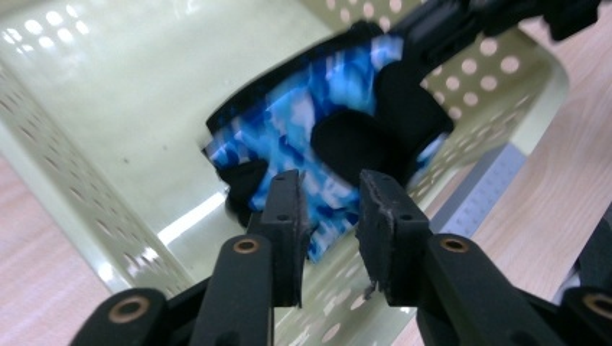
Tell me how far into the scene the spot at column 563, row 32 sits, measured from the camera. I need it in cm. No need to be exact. 13 centimetres
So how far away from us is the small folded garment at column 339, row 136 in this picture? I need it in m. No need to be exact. 0.15 metres
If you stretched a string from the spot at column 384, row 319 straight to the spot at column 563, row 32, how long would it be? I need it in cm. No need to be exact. 14 centimetres
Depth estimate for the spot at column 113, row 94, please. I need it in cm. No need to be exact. 20 centimetres
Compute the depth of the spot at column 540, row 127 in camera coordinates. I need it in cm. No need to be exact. 14 centimetres
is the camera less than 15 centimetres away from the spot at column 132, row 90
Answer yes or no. no
